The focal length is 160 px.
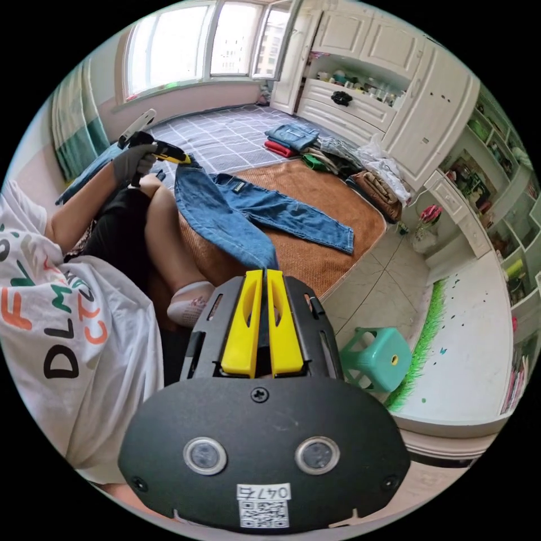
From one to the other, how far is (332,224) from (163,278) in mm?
631

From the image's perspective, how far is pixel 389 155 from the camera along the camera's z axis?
916 millimetres

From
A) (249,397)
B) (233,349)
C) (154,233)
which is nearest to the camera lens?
(249,397)

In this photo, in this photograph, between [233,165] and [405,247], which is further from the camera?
[405,247]

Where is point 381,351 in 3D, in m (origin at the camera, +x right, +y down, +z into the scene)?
(0.549, 0.380, 0.638)

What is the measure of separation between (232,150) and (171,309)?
3.319 feet

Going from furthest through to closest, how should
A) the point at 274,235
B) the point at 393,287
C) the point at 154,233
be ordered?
1. the point at 393,287
2. the point at 274,235
3. the point at 154,233

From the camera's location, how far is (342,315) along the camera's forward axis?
104.5 cm

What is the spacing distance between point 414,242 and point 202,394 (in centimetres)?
240.9

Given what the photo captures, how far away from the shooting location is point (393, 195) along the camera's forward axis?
65.9 cm

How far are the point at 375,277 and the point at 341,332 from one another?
618 mm

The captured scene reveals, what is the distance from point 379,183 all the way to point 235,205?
0.780 m

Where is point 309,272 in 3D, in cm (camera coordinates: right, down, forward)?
(11.5, -1.3, 49.5)

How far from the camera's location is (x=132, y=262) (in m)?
0.322

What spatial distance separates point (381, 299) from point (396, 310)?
0.203 metres

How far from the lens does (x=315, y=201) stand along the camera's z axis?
2.248 feet

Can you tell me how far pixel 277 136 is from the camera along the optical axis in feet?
2.681

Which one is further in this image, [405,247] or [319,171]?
[405,247]

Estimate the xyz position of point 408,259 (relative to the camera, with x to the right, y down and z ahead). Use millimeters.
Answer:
(1568, -198, 1433)

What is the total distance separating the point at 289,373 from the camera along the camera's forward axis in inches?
2.38

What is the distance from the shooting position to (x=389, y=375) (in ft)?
1.942

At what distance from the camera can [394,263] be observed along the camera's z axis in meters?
1.348

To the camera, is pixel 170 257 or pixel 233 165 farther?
pixel 233 165
